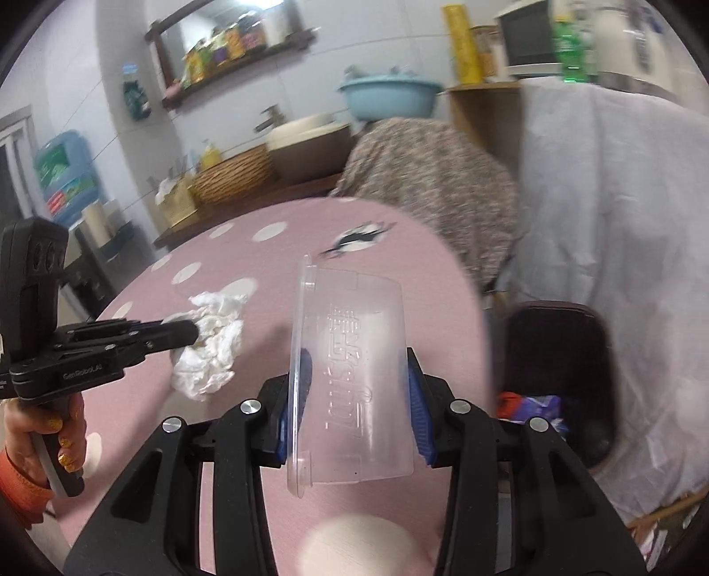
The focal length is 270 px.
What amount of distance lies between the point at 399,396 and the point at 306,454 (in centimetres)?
3.6

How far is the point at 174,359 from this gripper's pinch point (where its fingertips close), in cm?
13.0

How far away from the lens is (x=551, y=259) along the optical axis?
0.48 metres

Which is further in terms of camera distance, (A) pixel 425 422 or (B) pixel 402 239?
(B) pixel 402 239

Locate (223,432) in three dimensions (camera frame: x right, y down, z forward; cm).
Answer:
(-3.7, 4.1, 6.2)

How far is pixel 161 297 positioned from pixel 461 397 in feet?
1.65

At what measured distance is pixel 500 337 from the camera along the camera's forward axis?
37.7 cm

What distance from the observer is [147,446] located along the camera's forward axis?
0.05m

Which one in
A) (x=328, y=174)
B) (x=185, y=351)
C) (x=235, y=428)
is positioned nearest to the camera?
(x=235, y=428)

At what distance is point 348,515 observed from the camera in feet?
0.40

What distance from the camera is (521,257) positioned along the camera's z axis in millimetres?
622

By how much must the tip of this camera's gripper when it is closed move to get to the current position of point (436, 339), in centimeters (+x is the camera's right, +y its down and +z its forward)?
(6.6, 0.8, 8.7)

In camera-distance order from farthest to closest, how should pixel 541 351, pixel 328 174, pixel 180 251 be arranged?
pixel 328 174
pixel 180 251
pixel 541 351

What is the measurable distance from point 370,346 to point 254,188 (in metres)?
0.89

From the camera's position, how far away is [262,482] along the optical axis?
148 millimetres

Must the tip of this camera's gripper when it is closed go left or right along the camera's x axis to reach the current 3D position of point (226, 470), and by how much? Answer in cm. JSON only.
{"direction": "left", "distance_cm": 3.2}

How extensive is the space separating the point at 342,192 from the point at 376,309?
2.326 ft

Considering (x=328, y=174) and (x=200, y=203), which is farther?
(x=200, y=203)

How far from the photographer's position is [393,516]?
0.383 ft

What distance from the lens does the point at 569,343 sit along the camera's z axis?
0.39 m

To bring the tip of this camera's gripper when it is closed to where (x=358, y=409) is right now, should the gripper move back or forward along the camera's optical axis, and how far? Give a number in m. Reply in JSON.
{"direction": "back", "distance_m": 0.049}

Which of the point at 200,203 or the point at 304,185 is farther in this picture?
the point at 200,203

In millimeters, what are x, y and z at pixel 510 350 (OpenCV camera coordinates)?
(303, 126, 463)

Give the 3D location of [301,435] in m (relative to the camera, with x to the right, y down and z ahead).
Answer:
(-0.017, 0.048, 0.077)

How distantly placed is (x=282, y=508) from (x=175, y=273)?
1.671 feet

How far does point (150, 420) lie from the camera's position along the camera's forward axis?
201 millimetres

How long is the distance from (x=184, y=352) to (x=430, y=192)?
745 millimetres
